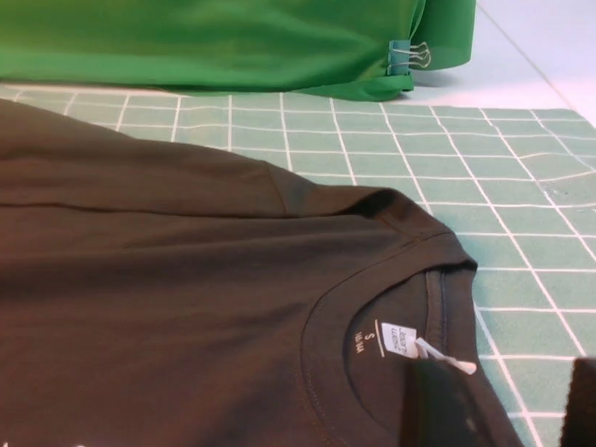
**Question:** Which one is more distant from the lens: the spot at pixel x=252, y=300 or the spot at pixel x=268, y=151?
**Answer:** the spot at pixel x=268, y=151

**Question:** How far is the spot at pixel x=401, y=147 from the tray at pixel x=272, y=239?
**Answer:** can't see any tray

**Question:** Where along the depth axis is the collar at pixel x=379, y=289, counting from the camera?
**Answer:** about 39.1 cm

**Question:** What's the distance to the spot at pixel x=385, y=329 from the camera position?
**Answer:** about 36.4 cm

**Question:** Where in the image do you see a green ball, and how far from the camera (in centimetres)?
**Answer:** no green ball visible

